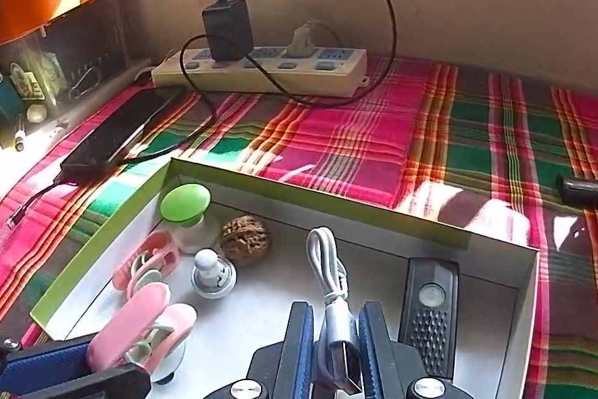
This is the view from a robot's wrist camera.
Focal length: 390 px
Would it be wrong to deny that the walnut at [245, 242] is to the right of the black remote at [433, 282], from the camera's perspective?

No

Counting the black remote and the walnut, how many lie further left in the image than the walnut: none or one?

None

